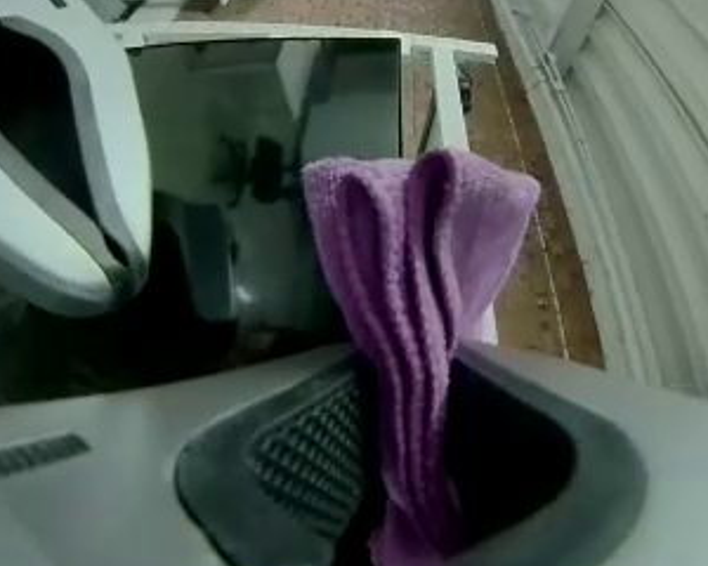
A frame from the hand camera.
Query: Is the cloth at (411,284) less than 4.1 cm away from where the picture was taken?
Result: no
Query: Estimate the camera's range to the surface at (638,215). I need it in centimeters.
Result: Estimated at 128 cm.
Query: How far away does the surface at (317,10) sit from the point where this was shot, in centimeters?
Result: 184 cm, roughly.
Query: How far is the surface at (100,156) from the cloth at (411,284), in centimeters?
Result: It's about 9 cm.
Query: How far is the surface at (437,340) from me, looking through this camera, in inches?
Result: About 4 in.
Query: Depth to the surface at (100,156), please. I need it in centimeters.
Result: Around 9 cm.
